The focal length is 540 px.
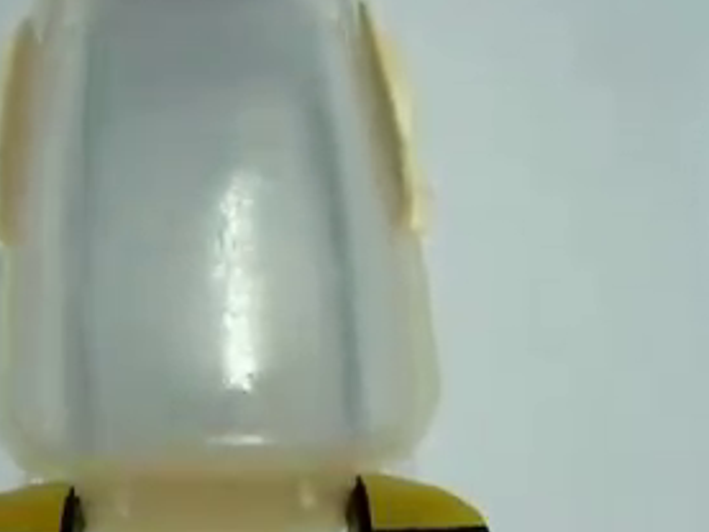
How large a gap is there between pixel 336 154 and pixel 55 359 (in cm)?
12.7

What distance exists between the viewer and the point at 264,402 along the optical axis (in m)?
0.179

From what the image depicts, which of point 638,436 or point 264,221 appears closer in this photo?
point 264,221

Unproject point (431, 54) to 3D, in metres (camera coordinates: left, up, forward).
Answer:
(-0.042, 0.101, 0.251)

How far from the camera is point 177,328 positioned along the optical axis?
17.6 cm

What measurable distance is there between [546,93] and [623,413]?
160 mm

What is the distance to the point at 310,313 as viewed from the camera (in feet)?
0.615

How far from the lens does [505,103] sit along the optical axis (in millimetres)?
253

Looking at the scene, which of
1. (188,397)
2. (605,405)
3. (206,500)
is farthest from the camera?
(605,405)

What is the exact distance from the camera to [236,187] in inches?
7.40

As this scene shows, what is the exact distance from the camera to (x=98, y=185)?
0.583 ft

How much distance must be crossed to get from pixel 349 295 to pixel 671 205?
198 mm

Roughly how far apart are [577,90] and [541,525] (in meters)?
0.212

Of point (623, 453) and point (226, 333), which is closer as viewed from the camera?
point (226, 333)

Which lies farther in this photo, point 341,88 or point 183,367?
point 341,88

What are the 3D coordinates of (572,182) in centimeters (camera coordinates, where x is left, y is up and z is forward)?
(-10.9, 3.8, 25.0)

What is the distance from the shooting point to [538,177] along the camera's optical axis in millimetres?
247

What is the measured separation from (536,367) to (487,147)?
0.100 meters

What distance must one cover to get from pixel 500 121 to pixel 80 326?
0.672 feet

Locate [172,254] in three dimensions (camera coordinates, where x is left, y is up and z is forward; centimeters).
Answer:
(6.2, 0.4, 17.9)

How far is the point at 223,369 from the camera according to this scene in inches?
6.98

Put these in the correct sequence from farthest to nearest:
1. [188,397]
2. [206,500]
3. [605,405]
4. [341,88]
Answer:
[605,405] > [341,88] > [188,397] > [206,500]

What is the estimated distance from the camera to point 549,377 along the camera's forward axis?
22.6 centimetres
